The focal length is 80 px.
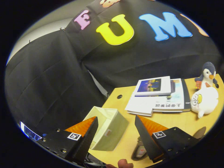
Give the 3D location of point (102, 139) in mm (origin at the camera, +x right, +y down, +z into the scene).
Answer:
(-45, 258, 232)

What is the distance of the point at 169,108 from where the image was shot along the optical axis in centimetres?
27.5

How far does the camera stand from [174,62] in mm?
423

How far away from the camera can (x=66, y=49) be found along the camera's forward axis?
87.9 cm

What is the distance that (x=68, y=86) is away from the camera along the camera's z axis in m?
0.884

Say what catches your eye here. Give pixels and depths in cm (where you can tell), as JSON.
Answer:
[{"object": "penguin plush", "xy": [208, 73]}, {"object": "white plush toy", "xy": [204, 100]}, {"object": "dark shoe", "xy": [139, 150]}, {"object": "light wooden table", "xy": [174, 120], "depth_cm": 24.7}, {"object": "pale green fabric storage box", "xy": [108, 128], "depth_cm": 27.0}]

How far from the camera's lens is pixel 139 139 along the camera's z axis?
0.881ft

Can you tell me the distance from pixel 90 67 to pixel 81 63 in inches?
7.83

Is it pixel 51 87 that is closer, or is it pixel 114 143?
pixel 114 143

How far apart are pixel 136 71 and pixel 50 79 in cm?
98.7

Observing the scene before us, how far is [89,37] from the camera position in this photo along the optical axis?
70.1 cm

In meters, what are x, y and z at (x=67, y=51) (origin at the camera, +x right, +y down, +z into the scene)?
(-0.660, -0.563, 0.900)

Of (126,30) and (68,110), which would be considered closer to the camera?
(126,30)

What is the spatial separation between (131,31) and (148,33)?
13.0 centimetres

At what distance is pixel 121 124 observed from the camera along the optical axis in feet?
1.119

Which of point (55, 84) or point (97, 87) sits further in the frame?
point (97, 87)

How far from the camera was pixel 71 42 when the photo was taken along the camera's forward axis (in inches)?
34.55

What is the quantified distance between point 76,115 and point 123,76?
84.9 cm
